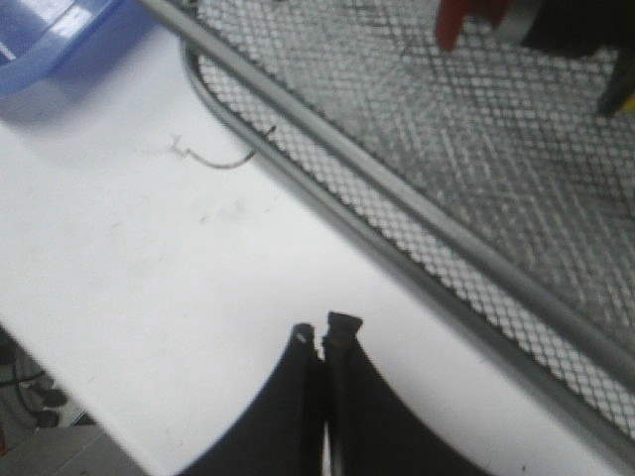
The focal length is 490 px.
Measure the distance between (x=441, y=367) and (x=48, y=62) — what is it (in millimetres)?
198

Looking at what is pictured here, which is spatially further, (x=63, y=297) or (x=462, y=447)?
(x=63, y=297)

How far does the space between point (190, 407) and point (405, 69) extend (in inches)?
6.56

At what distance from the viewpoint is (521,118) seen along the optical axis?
0.201m

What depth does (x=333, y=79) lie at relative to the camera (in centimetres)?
21.0

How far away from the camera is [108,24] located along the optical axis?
0.739ft

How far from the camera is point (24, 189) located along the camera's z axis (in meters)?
0.223

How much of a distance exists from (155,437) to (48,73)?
15.4cm

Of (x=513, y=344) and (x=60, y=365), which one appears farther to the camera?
(x=60, y=365)

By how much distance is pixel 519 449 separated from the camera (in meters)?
0.184

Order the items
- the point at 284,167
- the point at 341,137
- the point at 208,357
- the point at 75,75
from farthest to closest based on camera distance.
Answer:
the point at 75,75
the point at 208,357
the point at 284,167
the point at 341,137

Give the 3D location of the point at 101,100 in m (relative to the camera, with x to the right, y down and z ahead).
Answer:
(-0.097, -0.058, 0.226)

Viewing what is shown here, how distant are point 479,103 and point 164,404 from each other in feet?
0.588

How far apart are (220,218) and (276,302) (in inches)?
1.72

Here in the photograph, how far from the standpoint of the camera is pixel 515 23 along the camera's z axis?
102mm

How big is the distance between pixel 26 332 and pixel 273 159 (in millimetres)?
134

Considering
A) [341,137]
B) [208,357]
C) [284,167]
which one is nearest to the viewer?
[341,137]

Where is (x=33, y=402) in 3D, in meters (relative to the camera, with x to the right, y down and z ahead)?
(-0.532, 0.332, 0.933)

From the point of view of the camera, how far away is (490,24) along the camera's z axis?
109mm

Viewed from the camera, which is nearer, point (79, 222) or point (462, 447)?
point (462, 447)

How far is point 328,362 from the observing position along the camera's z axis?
0.306ft

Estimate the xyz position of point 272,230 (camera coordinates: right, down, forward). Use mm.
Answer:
(-18, 2, 208)

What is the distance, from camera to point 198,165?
0.708ft
